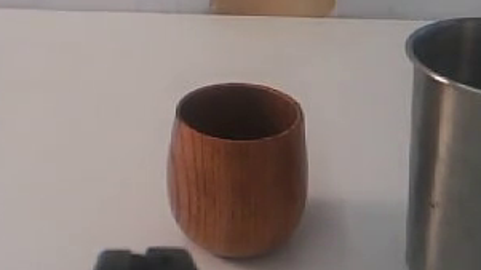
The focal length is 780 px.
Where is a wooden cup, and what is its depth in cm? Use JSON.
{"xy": [237, 157], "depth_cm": 39.3}
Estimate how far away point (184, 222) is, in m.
0.43
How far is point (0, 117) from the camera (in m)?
0.56
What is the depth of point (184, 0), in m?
0.71
